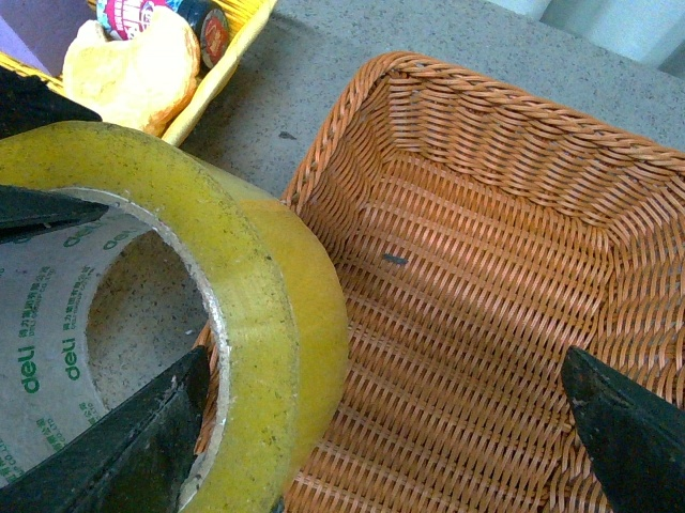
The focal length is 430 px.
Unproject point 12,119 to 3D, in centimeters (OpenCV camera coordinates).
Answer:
(-8.7, -3.7, 11.1)

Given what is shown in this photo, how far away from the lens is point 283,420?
0.284ft

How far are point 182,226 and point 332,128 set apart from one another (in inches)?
6.81

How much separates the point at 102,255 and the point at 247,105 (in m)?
0.216

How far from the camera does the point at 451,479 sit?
0.772 feet

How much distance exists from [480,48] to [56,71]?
335 mm

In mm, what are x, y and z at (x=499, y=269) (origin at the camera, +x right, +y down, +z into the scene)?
(101, 5, 275)

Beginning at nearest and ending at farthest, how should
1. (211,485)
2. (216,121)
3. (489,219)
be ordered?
(211,485)
(489,219)
(216,121)

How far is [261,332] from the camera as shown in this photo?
0.288ft

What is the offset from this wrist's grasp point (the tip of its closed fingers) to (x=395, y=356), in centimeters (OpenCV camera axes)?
(2.3, 3.4, 15.4)

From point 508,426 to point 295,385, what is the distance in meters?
0.200

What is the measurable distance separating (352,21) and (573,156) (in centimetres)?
21.7

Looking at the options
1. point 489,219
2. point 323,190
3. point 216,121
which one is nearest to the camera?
point 323,190

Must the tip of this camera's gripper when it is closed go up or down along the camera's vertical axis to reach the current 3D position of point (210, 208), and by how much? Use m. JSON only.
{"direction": "up", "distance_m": 0.034}

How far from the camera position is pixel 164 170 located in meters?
0.095

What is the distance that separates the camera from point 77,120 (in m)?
0.114

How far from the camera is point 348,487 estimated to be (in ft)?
0.754

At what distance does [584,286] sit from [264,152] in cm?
23.8

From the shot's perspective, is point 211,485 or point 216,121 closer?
point 211,485

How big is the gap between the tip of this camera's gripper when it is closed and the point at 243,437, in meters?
0.034

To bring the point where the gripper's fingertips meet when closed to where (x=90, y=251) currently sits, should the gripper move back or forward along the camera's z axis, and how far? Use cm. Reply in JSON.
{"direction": "forward", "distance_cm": 4.0}

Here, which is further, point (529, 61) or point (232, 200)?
point (529, 61)

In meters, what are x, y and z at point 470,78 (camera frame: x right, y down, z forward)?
(0.078, -0.112, 0.260)

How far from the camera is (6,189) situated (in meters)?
0.098

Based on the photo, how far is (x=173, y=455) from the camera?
0.267ft

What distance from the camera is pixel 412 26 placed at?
0.362 meters

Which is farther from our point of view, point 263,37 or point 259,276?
point 263,37
